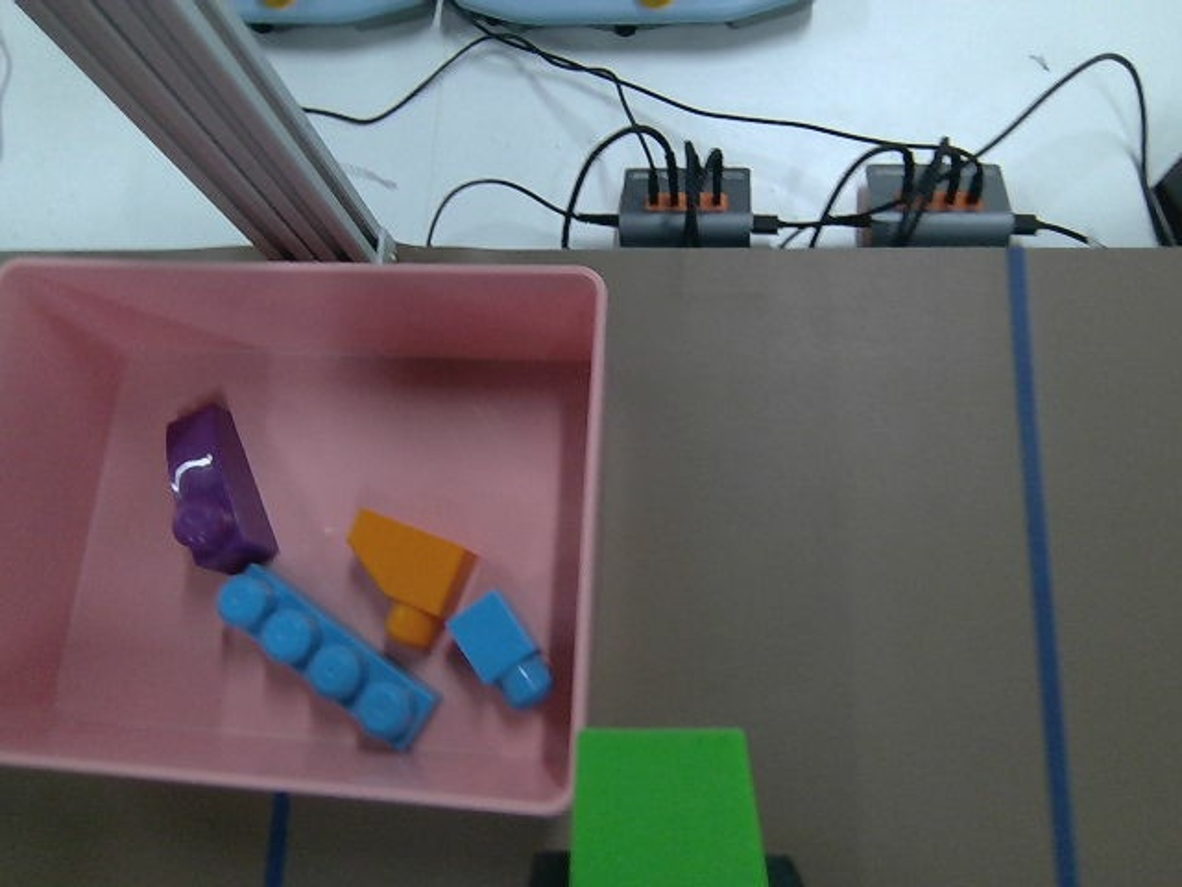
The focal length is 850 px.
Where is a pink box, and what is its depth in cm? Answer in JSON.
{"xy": [425, 396], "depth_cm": 50.6}
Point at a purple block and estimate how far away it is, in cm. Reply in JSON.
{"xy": [218, 522], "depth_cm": 44.3}
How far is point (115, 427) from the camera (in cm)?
52.3
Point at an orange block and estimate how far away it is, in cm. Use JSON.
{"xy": [420, 571], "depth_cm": 44.6}
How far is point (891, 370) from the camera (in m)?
0.482
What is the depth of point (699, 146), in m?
0.654
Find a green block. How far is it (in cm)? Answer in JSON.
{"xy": [667, 814], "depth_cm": 14.9}
